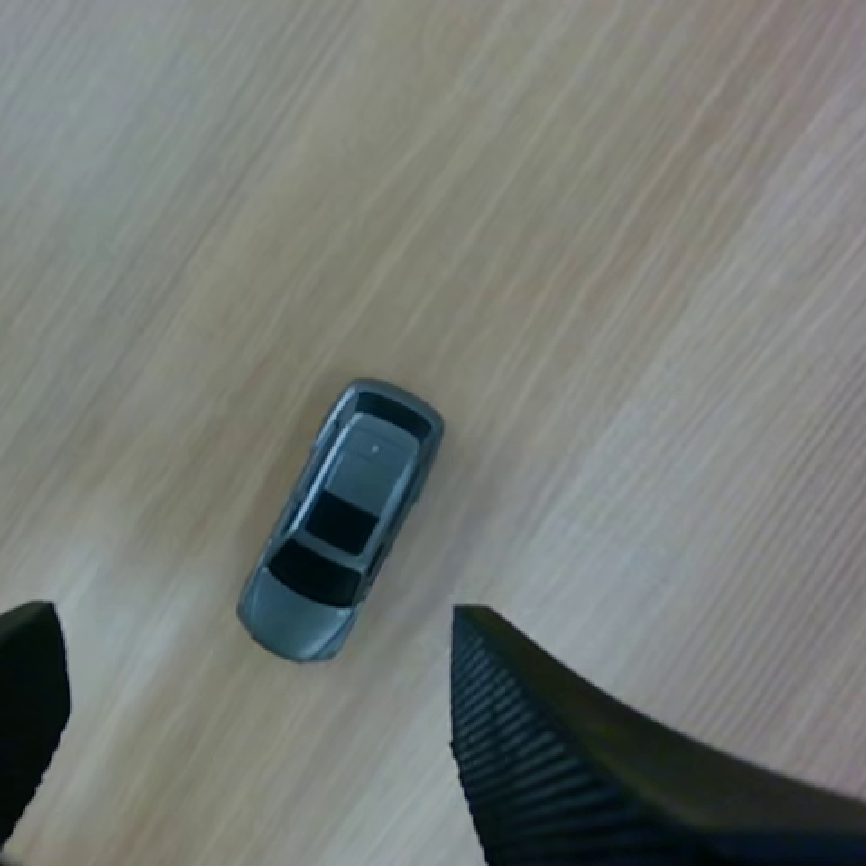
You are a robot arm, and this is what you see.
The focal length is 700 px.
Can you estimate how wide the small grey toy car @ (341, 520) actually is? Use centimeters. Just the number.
2.5
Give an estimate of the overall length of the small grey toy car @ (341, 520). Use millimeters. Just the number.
68
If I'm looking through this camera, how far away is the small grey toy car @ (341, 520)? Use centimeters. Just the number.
15.2
